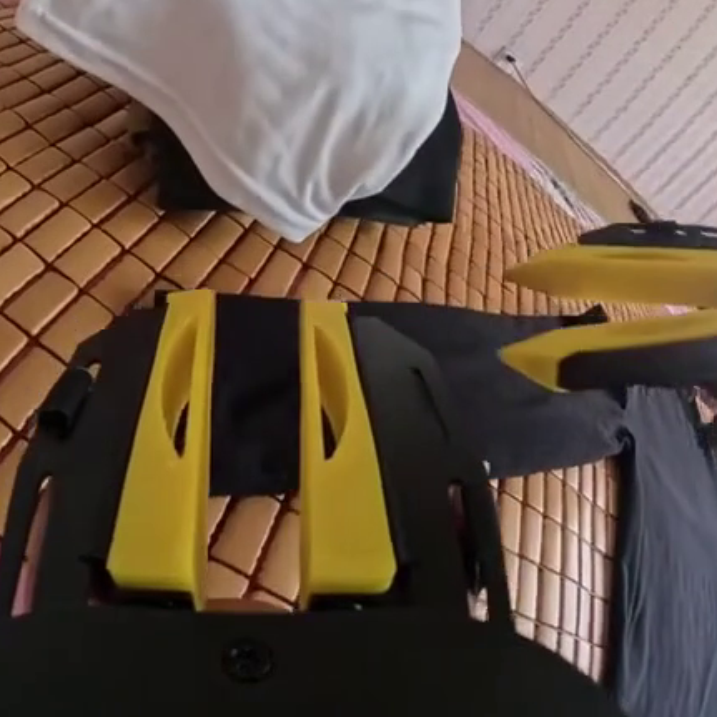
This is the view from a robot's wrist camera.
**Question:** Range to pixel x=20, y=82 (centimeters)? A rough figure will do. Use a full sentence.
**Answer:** From where the picture was taken, pixel x=20, y=82 is about 29 centimeters away.

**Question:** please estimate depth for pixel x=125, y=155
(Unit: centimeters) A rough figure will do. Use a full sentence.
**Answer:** Measured from the camera, pixel x=125, y=155 is 33 centimeters away.

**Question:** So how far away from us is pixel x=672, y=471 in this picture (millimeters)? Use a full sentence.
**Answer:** From where the picture was taken, pixel x=672, y=471 is about 639 millimeters away.

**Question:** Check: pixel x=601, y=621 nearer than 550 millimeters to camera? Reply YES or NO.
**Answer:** YES

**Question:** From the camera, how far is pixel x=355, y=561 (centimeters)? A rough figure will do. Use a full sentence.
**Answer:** The distance between the lens and pixel x=355, y=561 is 7 centimeters.

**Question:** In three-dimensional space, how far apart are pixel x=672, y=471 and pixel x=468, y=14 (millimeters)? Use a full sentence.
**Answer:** The distance separating pixel x=672, y=471 and pixel x=468, y=14 is roughly 1927 millimeters.

